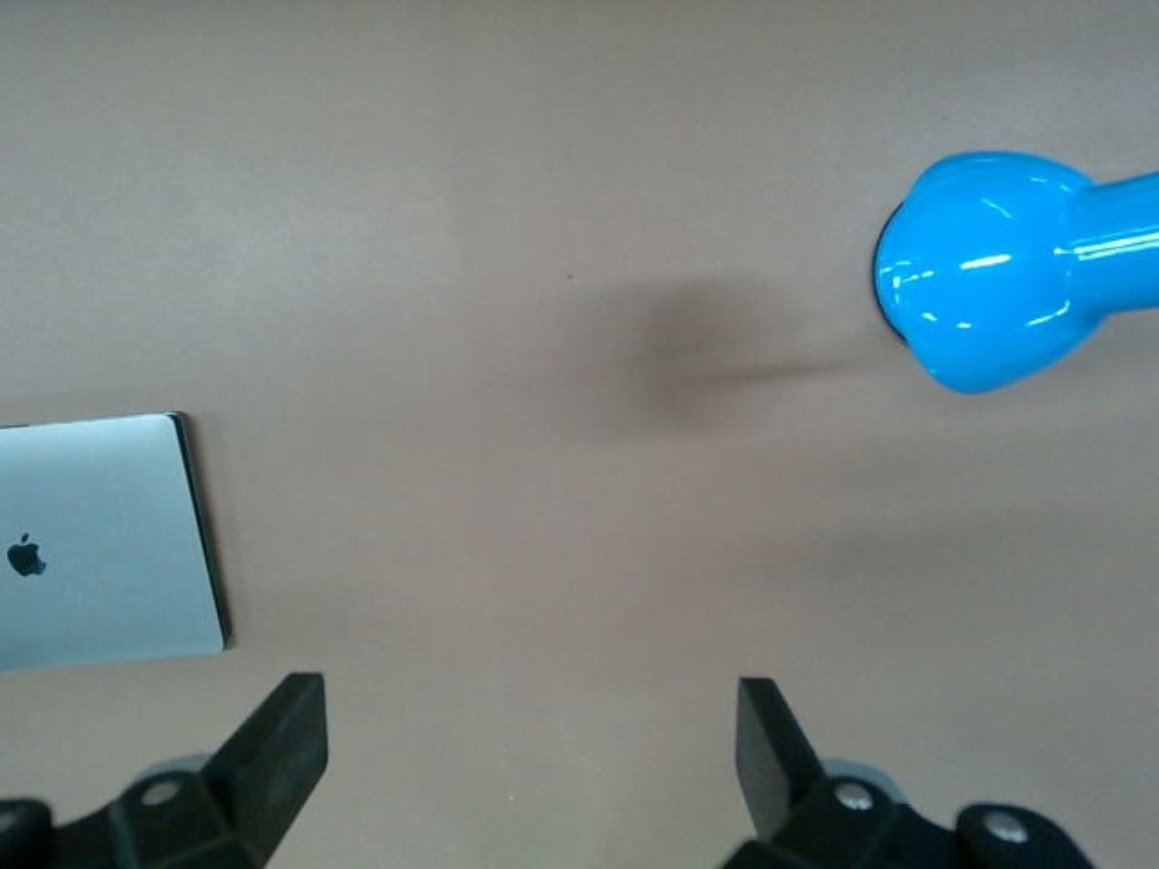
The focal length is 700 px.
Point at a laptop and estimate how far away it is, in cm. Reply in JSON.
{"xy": [105, 565], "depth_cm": 58.9}
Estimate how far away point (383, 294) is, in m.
0.56
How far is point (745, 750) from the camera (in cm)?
14.1
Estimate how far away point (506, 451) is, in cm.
58.1
